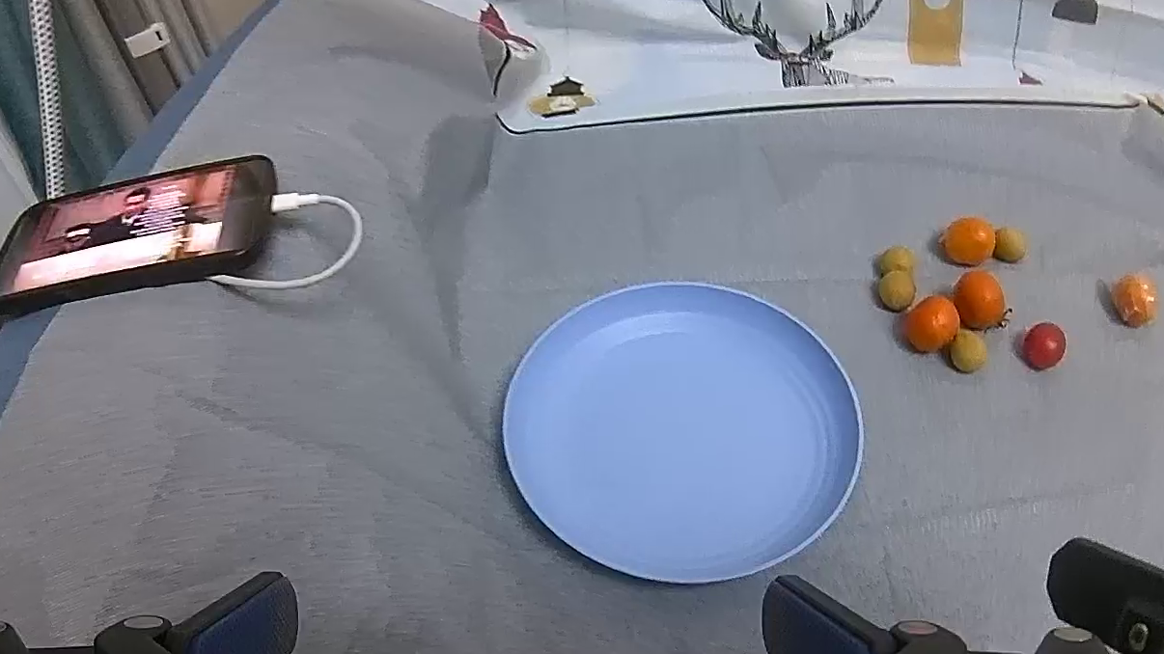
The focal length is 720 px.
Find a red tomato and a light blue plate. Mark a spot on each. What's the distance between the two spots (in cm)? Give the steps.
Red tomato: at (1044, 343), depth: about 38.3 cm
Light blue plate: at (679, 430), depth: about 39.9 cm
Gap across the image: about 25.8 cm
Depth gap = 39.9 - 38.3 = 1.6 cm
Total distance = sqrt(gap across the image^2 + depth gap^2) = sqrt(25.8^2 + 1.6^2) = 25.8 cm
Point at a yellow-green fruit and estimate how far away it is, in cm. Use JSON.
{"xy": [894, 291], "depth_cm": 43.3}
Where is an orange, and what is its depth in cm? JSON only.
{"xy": [931, 322], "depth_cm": 40.1}
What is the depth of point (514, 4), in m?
0.605
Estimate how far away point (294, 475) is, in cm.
29.6
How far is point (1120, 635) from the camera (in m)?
0.102
